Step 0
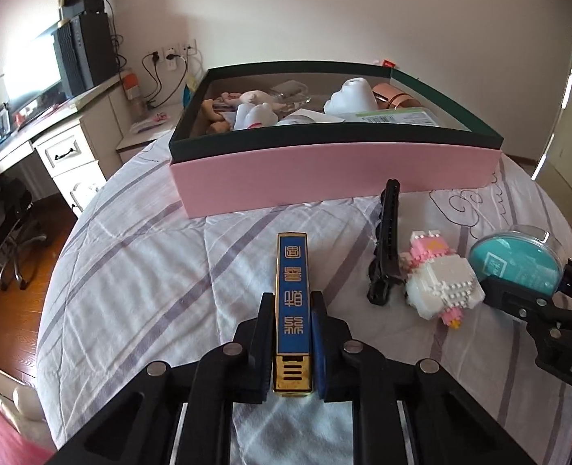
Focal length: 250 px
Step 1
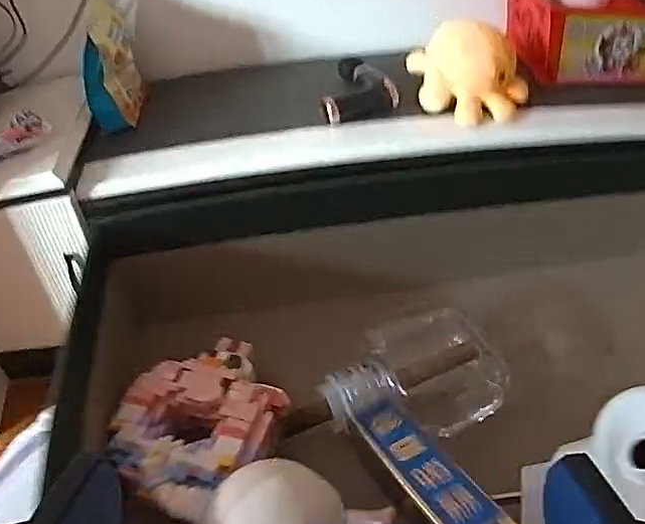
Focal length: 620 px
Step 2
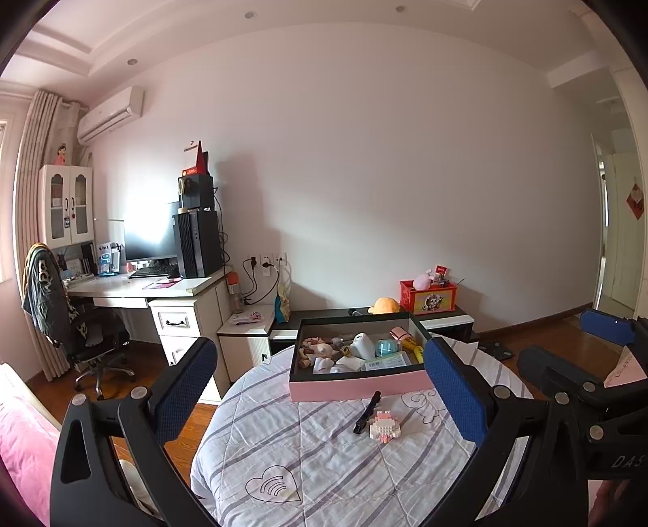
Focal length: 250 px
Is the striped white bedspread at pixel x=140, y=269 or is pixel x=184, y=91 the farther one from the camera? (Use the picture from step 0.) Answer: Pixel x=184, y=91
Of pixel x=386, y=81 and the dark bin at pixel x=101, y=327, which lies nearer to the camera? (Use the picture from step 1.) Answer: The dark bin at pixel x=101, y=327
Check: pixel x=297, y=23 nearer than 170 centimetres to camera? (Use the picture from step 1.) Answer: Yes
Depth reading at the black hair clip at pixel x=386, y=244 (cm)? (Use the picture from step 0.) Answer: 13.0 centimetres
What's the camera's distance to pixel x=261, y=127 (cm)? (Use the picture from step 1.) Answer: 98.6 centimetres
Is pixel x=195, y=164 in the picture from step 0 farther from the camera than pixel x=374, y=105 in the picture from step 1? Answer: No
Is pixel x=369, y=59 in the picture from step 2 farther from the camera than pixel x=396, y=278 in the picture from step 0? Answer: Yes
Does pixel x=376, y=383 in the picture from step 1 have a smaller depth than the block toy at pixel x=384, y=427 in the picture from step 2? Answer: Yes
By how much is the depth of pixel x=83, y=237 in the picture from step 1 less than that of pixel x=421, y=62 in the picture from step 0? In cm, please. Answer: 16.2 centimetres
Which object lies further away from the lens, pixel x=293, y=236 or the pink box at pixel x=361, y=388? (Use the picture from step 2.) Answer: Pixel x=293, y=236
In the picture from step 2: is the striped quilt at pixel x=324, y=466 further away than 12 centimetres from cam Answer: Yes
